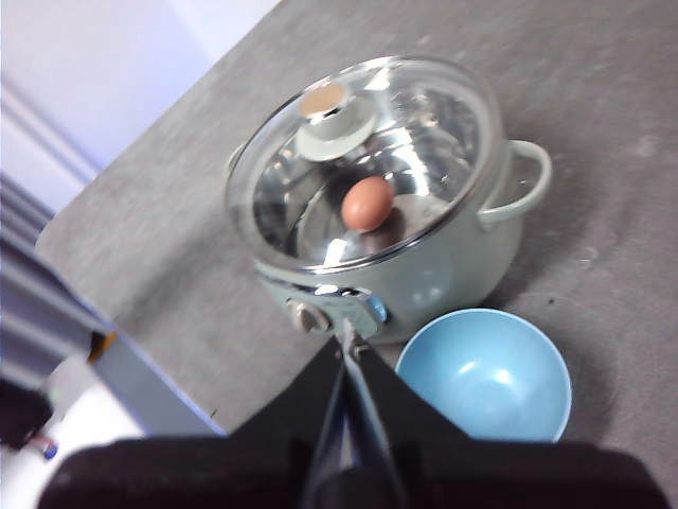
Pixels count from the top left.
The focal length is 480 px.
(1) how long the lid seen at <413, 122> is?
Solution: Probably 23.1 cm.
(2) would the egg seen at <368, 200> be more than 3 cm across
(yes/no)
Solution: Yes
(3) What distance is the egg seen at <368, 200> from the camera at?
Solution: Around 43.2 cm.
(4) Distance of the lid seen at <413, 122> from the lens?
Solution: It's roughly 45.2 cm from the lens.
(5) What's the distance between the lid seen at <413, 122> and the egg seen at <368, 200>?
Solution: I get 9.0 cm.
